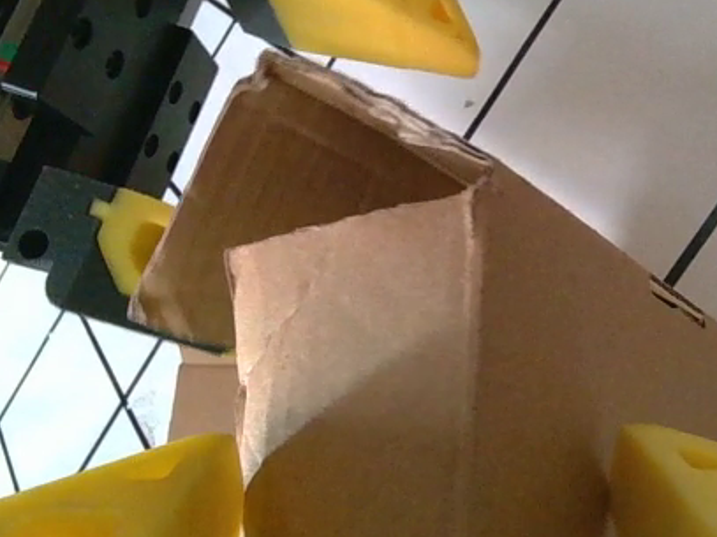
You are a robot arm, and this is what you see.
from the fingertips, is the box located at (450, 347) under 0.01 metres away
Nope

